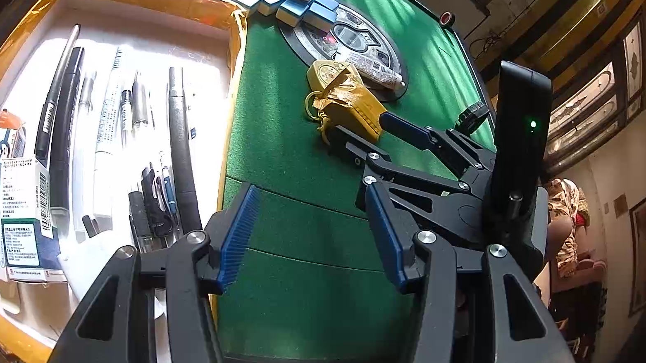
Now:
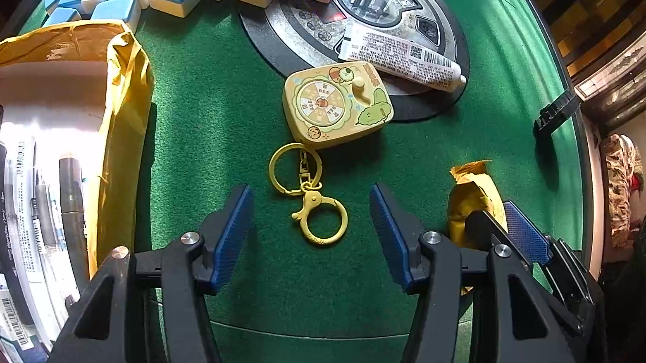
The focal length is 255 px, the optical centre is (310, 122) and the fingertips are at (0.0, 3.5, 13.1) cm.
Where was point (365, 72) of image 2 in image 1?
[351, 68]
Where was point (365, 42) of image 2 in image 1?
[349, 56]
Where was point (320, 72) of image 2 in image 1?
[329, 62]
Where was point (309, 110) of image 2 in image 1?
[325, 78]
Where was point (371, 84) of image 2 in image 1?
[354, 74]
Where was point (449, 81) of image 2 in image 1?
[394, 82]
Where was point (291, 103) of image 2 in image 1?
[316, 72]
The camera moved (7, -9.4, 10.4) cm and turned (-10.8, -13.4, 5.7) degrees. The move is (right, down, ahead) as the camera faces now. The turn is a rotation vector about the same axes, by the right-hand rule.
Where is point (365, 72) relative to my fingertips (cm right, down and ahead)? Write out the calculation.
Same point in image 1: (351, 68)
Lens distortion: small
With the camera's turn undone = (351, 68) rotated by (10.8, 13.4, -5.7) degrees = (412, 1)
Shift in y = 1 - 72 = -71 px
Pixels from centre = 1 - 122 = -121 px
Depth = (focal length * move down - pixels from centre * move ahead) / shift = (255 * (-9.4) - (-121) * 10.4) / (-71) = (-2397 - (-1258.4)) / (-71) = -1138.6 / (-71) = 16.0 cm
Right of the camera: about 3.6 cm
Down from the camera: about -3.3 cm
Offset = (right, down, depth) - fingertips = (3.6, -3.3, 16.0) - (0.0, 3.5, 13.1) = (3.6, -6.8, 2.9) cm
Is that point where the fingertips would close? no
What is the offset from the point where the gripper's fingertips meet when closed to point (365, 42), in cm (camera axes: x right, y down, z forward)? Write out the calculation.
Same point in image 1: (349, 56)
Lens distortion: small
With the camera's turn undone = (349, 56) rotated by (10.8, 13.4, -5.7) degrees = (409, -13)
Shift in y = -13 - 42 = -55 px
Pixels from centre = -13 - 122 = -135 px
Depth = (focal length * move down - pixels from centre * move ahead) / shift = (255 * (-9.4) - (-135) * 10.4) / (-55) = (-2397 - (-1404)) / (-55) = -993 / (-55) = 18.1 cm
Right of the camera: about 4.1 cm
Down from the camera: about -6.0 cm
Offset = (right, down, depth) - fingertips = (4.1, -6.0, 18.1) - (0.0, 3.5, 13.1) = (4.1, -9.5, 5.0) cm
Is that point where the fingertips would close? no
